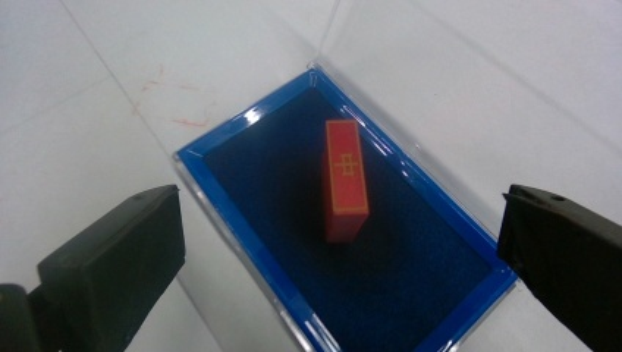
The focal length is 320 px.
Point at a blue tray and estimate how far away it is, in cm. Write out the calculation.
Position in the image: (393, 292)
Edge pixels: (263, 285), (423, 173)
Size in the image = √((423 − 263)² + (285 − 173)²) = 195 px
Actual size ≈ 8.2 cm
Distance from the camera = focal length × actual size ÷ size in the image = 320 × 8.2 ÷ 195 = 13.5 cm
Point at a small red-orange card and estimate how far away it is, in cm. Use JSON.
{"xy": [346, 207], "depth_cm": 9.7}
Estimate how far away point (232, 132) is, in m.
0.151
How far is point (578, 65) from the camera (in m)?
0.188
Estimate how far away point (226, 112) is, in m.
0.174
